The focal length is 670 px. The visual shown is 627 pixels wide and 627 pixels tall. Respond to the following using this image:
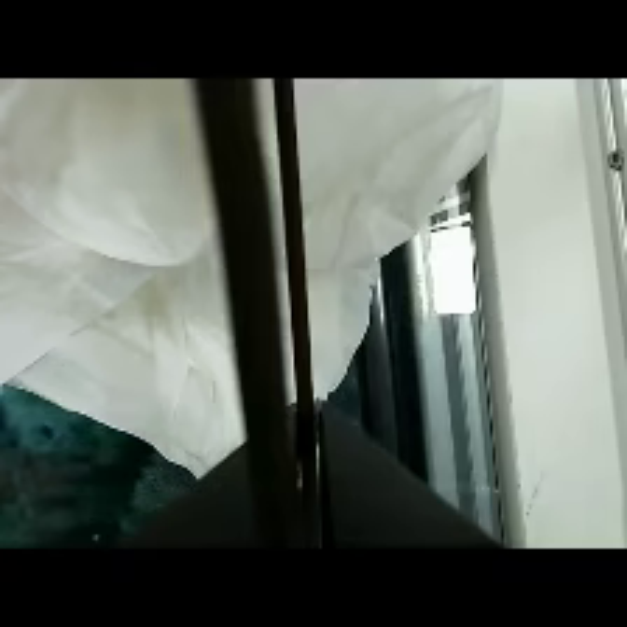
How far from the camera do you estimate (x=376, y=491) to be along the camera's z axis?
0.126 metres

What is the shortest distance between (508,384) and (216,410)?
14.9 centimetres

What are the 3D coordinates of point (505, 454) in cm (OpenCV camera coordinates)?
(10.4, 6.4, 32.8)

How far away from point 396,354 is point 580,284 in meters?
0.108

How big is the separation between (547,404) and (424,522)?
0.239 m

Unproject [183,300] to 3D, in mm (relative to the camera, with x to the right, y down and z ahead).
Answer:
(-44, -10, 272)

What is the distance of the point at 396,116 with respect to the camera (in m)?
0.297

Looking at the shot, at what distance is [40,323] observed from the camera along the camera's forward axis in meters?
0.261

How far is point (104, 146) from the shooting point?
10.43 inches

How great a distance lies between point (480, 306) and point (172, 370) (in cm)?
15.5

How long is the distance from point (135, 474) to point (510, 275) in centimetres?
20.3

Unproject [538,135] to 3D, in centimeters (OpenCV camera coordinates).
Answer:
(12.7, -9.7, 34.6)

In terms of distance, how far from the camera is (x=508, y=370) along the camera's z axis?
331 millimetres

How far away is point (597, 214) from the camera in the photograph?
0.352 m

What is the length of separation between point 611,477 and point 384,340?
138 mm

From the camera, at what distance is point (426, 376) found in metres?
0.323

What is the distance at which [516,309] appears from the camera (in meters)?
0.335

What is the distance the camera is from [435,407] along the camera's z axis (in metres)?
0.323
